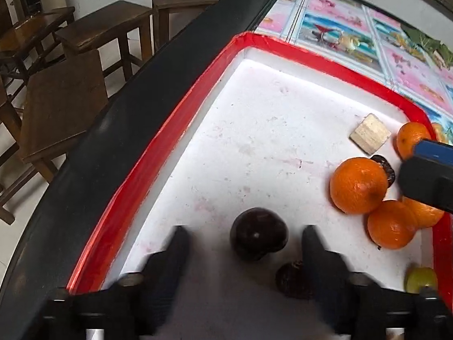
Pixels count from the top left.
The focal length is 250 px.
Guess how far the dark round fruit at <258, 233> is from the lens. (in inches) Roughly 4.5 in from the viewpoint.
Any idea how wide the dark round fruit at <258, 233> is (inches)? Looks like 1.1 in.
